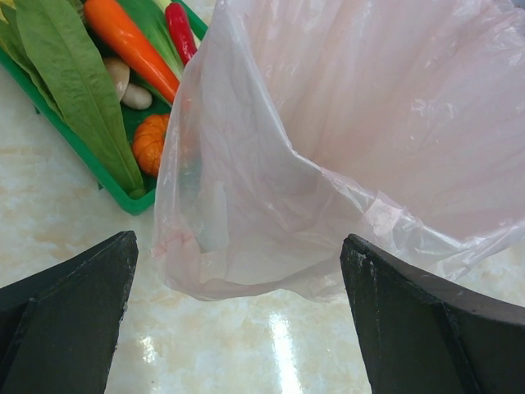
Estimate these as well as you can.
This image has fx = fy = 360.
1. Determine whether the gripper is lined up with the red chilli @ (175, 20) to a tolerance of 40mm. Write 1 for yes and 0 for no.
0
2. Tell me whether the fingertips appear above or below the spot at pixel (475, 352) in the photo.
In the photo, the fingertips are above the spot at pixel (475, 352).
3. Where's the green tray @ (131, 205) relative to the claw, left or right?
Left, judging by the image.
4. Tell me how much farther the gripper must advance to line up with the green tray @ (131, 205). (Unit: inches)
About 5.6in.
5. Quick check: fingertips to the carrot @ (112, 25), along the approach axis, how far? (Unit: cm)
Around 31.8cm forward.
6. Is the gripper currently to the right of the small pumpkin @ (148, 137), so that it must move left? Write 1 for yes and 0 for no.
1
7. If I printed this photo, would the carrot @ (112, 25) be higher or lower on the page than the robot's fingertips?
In the photo, the carrot @ (112, 25) appears higher than the robot's fingertips.
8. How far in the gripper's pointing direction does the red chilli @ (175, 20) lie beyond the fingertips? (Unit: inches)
Something like 14.1in.
